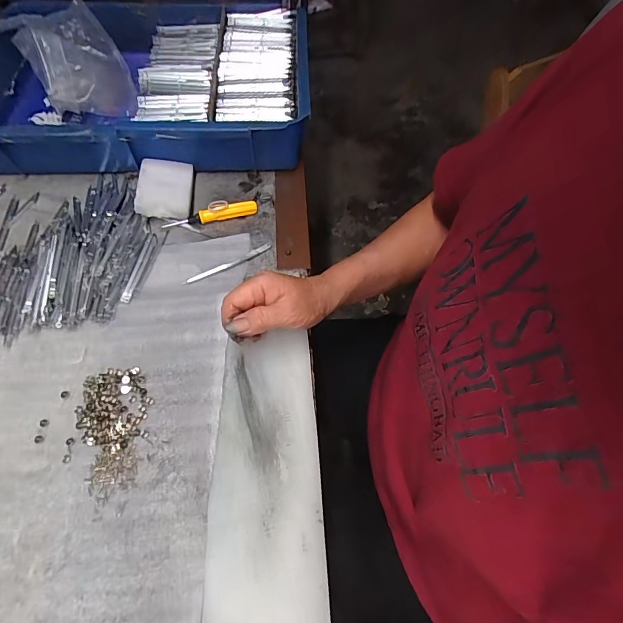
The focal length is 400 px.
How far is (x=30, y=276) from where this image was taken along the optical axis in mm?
425

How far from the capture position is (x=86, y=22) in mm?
513

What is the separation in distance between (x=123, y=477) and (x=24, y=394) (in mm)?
128

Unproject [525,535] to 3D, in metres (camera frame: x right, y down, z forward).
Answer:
(0.115, 0.121, 0.213)

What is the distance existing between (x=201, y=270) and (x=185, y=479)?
8.50 inches

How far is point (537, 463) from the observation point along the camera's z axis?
0.675 ft

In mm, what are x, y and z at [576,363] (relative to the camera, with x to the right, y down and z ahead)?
(127, 25, 191)

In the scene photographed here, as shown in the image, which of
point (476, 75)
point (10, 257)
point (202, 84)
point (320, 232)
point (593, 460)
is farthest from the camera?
point (476, 75)

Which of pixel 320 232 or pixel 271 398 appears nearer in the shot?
pixel 271 398

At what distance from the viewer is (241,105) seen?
1.557ft

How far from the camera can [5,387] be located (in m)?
0.37

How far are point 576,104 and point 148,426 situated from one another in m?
0.39

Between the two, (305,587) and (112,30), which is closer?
(305,587)

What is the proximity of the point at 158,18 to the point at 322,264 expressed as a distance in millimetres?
723

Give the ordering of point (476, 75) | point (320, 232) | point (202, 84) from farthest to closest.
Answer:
point (476, 75) > point (320, 232) > point (202, 84)

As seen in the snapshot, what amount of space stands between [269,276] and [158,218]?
200 millimetres

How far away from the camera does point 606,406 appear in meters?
0.17

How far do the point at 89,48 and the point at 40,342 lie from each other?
38.8cm

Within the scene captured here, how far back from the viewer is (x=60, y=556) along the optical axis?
12.21 inches

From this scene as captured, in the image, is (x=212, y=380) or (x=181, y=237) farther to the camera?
(x=181, y=237)

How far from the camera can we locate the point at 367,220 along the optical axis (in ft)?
4.06

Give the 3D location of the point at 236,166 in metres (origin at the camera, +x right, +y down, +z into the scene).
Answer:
(-0.094, -0.182, 0.496)

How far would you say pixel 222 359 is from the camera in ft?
1.26
